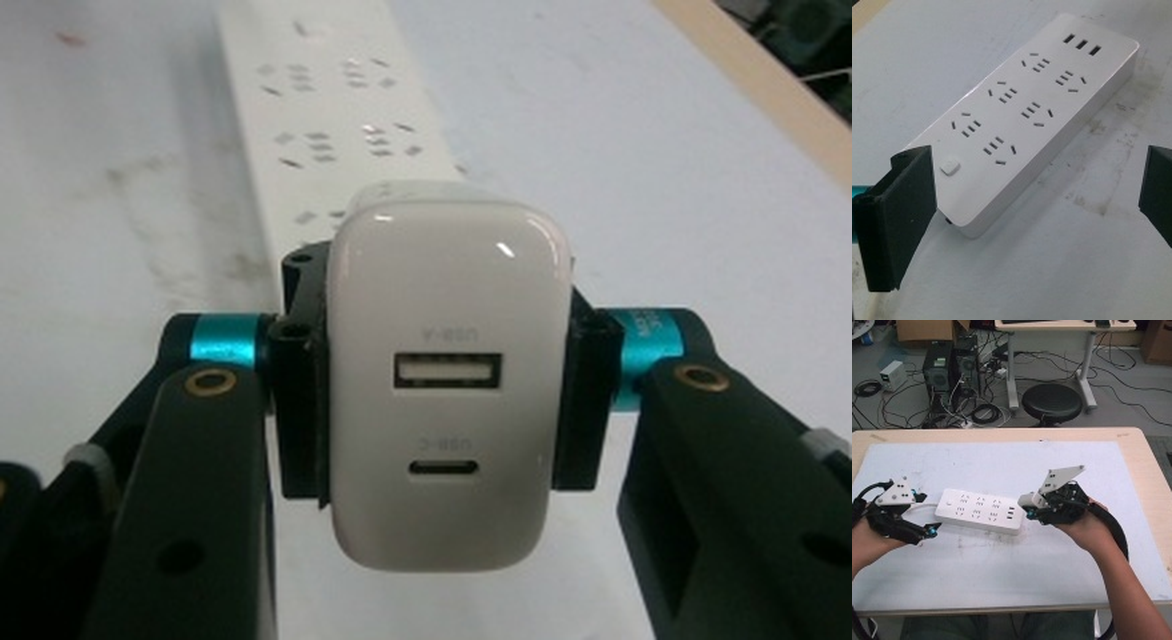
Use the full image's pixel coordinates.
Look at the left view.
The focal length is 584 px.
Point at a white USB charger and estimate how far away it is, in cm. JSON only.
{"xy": [449, 384], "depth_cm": 8.8}
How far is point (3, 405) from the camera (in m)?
0.203
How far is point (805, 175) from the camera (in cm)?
32.2
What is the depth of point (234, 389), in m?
0.077
